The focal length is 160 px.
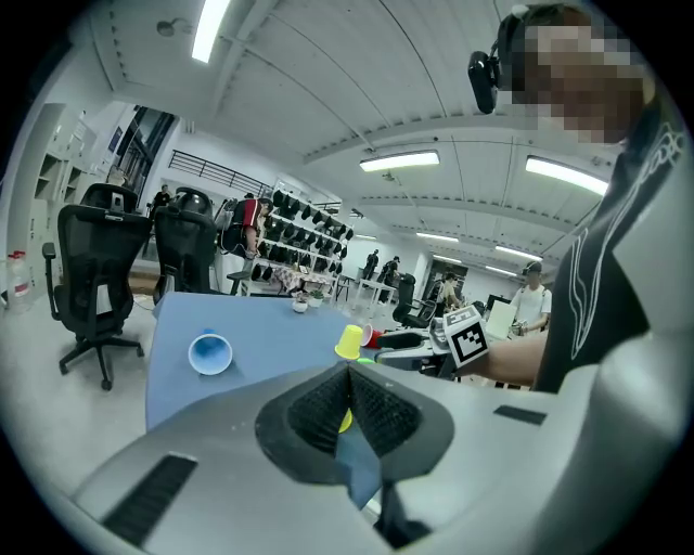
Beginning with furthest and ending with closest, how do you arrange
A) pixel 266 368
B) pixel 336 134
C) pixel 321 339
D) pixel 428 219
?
pixel 428 219, pixel 336 134, pixel 321 339, pixel 266 368

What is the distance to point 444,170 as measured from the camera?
210.1 cm

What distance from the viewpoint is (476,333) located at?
0.675ft

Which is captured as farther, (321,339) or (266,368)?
(321,339)

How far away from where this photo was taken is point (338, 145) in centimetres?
223.9

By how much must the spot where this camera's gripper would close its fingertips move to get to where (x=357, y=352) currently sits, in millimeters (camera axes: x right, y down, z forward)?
(26, 149, 329)

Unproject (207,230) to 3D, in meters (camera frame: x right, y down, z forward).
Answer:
(-0.705, -0.262, 0.672)

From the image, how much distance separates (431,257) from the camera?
5.028m

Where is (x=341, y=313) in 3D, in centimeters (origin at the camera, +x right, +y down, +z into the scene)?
(-2.2, 16.3, 80.3)

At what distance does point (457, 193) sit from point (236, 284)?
3.651 m

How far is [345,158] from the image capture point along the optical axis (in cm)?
262.3

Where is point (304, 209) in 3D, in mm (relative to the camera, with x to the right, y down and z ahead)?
(-724, -1261, 2694)

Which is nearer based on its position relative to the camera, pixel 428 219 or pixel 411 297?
pixel 411 297

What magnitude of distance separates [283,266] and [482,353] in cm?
280.5

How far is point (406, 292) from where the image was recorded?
9.085 feet

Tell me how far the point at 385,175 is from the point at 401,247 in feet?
9.114

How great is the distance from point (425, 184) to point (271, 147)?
3013 millimetres

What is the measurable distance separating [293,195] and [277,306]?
2.478 metres

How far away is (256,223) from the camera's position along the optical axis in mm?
1562

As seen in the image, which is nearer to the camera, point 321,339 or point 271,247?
point 321,339

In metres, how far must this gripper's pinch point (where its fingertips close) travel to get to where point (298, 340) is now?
0.379

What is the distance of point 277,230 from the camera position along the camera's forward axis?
2481 millimetres

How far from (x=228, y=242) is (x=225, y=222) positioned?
20.7 cm

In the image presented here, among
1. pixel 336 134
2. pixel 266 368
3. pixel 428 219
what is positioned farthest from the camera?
pixel 428 219

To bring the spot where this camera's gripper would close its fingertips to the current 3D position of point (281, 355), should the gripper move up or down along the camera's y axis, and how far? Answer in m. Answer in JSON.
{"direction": "down", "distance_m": 0.120}

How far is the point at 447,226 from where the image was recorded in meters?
4.009

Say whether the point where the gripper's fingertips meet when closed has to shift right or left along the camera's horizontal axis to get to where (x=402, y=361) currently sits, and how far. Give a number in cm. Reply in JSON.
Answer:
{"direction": "right", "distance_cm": 8.7}
